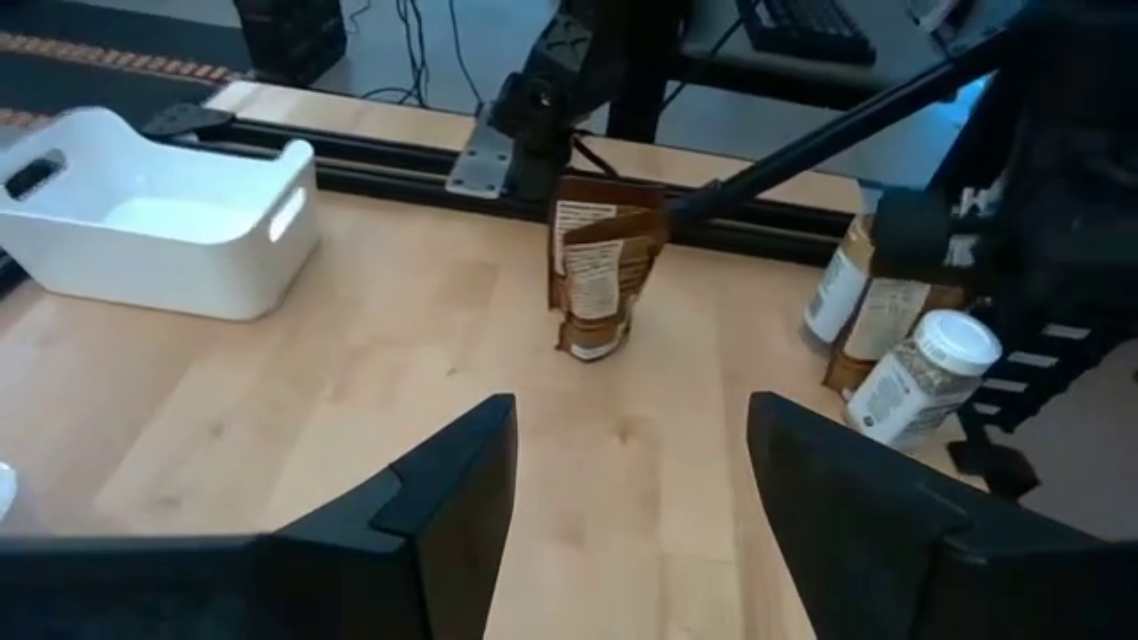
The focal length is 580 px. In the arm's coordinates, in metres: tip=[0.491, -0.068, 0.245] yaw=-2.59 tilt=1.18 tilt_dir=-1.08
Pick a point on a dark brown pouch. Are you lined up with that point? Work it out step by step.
Dark brown pouch: pixel (596, 276)
Spot straight below the gripper: below the image
Gap right in the image ~ 0.025 m
Gap up in the image ~ 0.242 m
Image right, in the arm's axes = (cos(yaw), sin(yaw)) = (cos(-2.59), sin(-2.59)) = (-0.852, -0.524)
Image up, in the arm's axes = (-sin(yaw), cos(yaw)) = (0.524, -0.852)
Move = gap right * image right + gap up * image up = 0.025 * (-0.852, -0.524) + 0.242 * (0.524, -0.852) = (0.106, -0.219) m
Goal = tip + move = (0.491, -0.068) + (0.106, -0.219) = (0.597, -0.287) m
Distance to move = sqrt(0.106**2 + (-0.219)**2) = 0.243 m
Lined up (within 0.02 m)? 0.243 >= 0.02, so no
